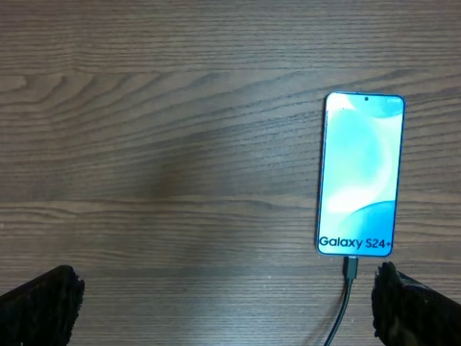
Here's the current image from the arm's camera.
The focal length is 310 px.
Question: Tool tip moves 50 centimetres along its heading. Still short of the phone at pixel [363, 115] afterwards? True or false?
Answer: False.

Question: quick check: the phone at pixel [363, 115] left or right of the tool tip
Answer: I'm going with right.

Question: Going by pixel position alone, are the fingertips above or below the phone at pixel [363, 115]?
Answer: In the photo, the fingertips are below the phone at pixel [363, 115].

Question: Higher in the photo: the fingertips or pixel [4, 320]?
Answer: The fingertips are higher in the photo.

